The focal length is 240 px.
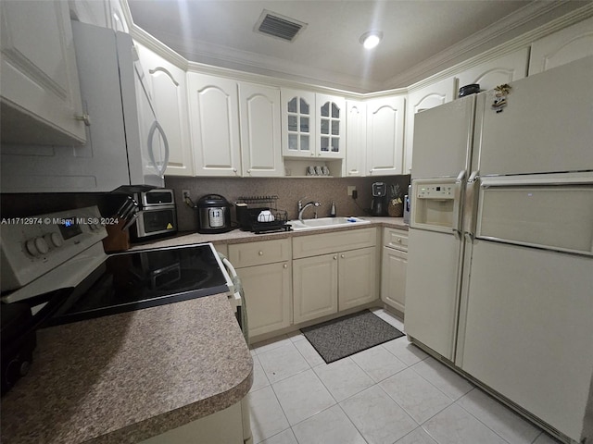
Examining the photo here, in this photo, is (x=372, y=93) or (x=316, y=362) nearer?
(x=316, y=362)

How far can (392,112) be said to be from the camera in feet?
7.58

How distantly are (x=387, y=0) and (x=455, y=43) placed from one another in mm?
933

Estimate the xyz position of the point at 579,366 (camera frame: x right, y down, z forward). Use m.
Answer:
(1.22, 0.63, 1.02)

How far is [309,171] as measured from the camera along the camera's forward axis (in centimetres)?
246

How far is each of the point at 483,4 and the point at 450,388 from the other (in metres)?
2.54

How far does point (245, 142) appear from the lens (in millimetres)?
1931

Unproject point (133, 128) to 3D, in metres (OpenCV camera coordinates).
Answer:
(-0.52, -0.30, 0.76)

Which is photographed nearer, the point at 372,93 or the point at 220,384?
the point at 220,384

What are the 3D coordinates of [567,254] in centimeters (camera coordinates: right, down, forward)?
(118, 14, 102)

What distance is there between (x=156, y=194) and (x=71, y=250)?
2.64ft

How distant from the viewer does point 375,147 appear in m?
2.42

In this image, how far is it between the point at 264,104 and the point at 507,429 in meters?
2.56

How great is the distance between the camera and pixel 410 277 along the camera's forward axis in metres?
1.75

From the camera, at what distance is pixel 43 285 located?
0.67 meters

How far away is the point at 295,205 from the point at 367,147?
967 mm

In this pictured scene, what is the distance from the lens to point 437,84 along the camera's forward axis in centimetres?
201

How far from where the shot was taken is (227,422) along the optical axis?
1.82 feet

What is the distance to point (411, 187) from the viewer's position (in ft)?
5.52

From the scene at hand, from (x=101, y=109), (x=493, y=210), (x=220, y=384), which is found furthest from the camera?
(x=493, y=210)

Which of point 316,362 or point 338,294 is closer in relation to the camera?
point 316,362

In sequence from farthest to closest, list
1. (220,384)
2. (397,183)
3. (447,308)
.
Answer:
(397,183) > (447,308) > (220,384)

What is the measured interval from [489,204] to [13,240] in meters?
1.89
